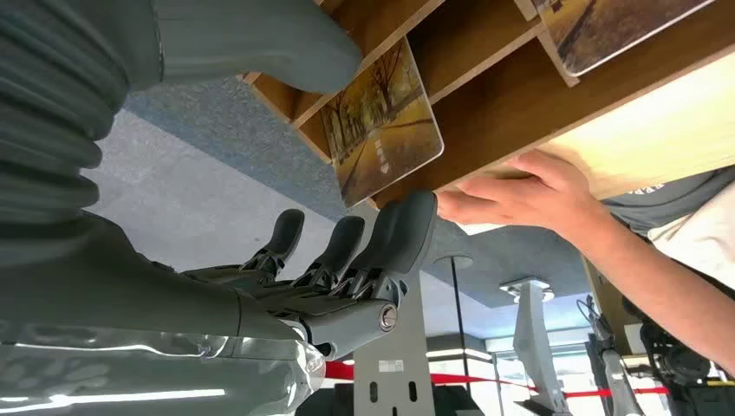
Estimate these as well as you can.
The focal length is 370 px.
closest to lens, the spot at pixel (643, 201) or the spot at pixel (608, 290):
The spot at pixel (643, 201)
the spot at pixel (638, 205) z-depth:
65 centimetres
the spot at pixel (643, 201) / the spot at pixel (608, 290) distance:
88 centimetres
